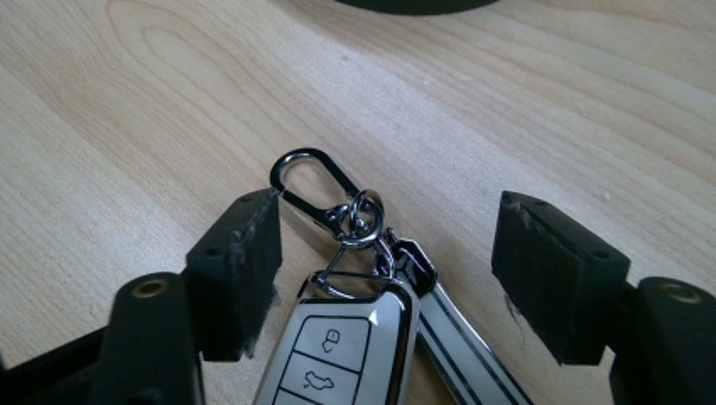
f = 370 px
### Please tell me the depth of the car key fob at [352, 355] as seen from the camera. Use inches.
3.6

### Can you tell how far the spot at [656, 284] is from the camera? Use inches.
2.5

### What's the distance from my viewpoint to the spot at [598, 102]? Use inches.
5.2

